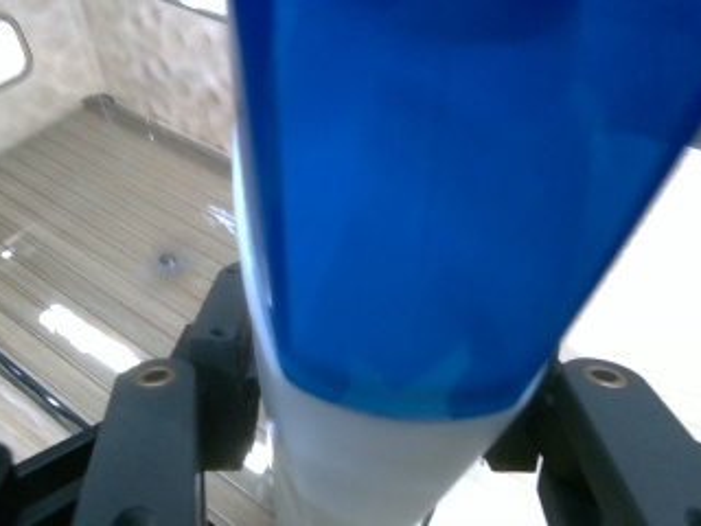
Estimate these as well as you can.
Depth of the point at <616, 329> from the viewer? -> 22.1 cm
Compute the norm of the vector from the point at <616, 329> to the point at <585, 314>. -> 1.4 cm
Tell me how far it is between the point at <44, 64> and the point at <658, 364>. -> 32.9 cm
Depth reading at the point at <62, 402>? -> 16.5 cm
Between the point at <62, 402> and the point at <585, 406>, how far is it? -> 17.1 cm
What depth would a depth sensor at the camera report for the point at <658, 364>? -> 21.2 cm
